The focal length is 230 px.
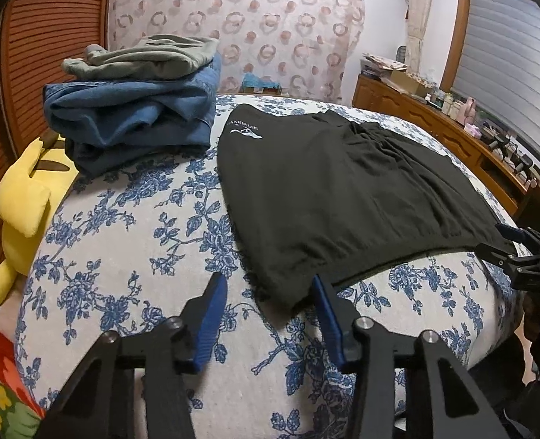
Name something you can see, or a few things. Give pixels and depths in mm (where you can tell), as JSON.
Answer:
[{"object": "blue-flowered bed sheet", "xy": [131, 241], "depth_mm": 136}, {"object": "yellow plush toy", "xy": [22, 207]}, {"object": "grey garment", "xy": [149, 52], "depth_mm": 144}]

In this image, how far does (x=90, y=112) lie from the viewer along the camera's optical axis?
131 millimetres

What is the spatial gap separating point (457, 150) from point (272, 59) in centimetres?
163.8

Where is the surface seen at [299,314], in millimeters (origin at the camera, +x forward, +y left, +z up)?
(119, -16, -53)

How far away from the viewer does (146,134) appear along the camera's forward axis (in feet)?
0.57

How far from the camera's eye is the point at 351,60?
1745 millimetres

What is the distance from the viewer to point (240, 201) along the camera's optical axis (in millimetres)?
171

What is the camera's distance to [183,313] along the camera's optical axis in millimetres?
82

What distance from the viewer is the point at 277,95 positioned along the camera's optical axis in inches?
67.86

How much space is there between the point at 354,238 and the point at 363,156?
13.6 cm

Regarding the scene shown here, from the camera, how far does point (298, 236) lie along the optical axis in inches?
5.89

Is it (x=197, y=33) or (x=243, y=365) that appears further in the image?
(x=197, y=33)

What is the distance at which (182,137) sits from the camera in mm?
195

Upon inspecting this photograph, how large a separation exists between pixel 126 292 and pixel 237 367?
76 millimetres

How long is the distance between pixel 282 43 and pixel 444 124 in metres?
1.47

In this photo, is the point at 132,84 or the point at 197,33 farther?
the point at 197,33

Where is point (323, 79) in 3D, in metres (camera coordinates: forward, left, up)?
(1.831, -0.503, 1.316)

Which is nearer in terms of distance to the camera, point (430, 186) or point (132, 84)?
point (132, 84)
